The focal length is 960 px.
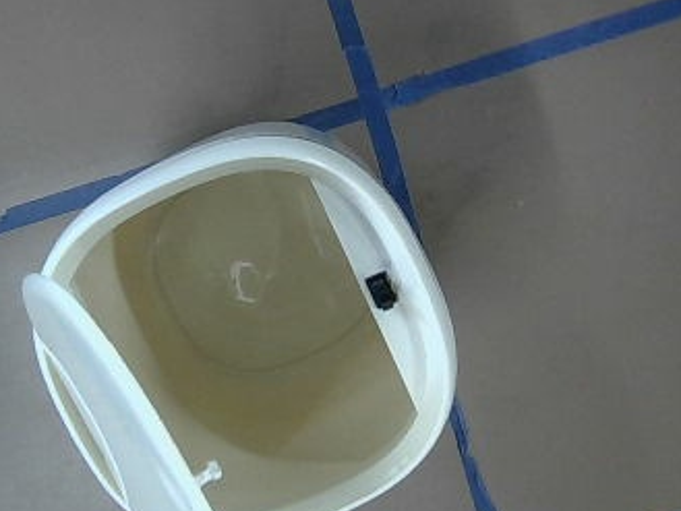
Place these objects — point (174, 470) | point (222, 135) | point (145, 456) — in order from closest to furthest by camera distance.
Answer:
1. point (174, 470)
2. point (145, 456)
3. point (222, 135)

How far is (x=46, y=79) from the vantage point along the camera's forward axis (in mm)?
421

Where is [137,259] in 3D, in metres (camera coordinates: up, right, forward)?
(-0.002, -0.093, 0.433)

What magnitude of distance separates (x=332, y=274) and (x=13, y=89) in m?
0.165

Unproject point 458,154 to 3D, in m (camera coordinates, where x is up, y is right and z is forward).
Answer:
(0.046, 0.053, 0.433)

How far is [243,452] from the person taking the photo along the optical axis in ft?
1.297

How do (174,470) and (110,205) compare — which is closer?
(174,470)

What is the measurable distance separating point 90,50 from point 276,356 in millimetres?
163

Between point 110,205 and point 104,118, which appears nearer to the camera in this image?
point 110,205

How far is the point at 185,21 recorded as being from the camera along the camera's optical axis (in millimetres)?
417

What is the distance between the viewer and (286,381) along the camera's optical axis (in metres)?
0.447

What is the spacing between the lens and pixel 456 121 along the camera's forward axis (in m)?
0.430

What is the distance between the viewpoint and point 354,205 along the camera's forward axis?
0.994ft

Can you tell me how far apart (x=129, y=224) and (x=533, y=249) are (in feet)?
0.605

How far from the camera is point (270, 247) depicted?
0.438m

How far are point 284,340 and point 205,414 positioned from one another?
5.3 centimetres

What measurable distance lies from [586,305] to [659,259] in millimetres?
39

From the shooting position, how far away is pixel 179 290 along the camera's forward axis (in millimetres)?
442

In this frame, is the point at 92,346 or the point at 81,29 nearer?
the point at 92,346

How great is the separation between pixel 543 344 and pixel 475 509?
9.0 cm

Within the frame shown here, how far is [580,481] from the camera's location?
471mm

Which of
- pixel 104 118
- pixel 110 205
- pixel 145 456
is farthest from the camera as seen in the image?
pixel 104 118

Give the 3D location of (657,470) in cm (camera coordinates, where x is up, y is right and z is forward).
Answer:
(-10.5, 15.4, 47.1)
